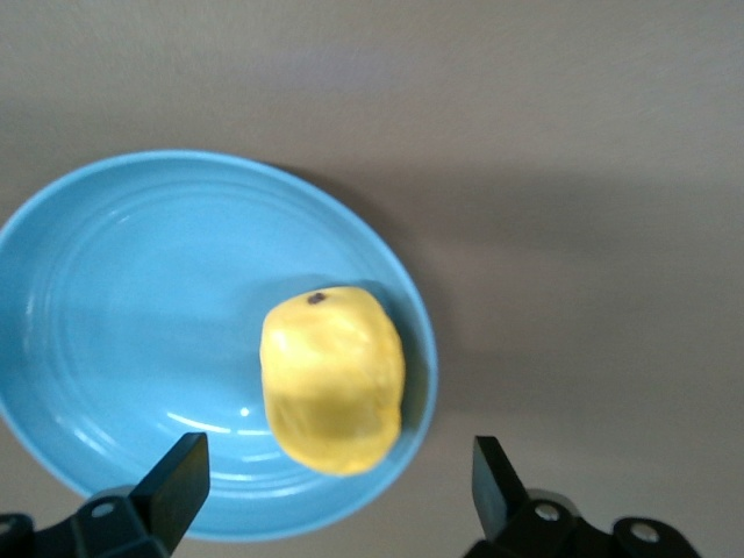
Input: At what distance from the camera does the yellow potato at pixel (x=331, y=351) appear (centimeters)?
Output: 16.7 cm
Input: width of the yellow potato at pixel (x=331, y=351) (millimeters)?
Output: 56 mm
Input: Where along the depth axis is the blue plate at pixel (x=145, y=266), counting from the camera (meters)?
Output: 0.198 m
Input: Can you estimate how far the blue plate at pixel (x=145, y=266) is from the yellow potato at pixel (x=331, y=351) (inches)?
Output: 3.8 in
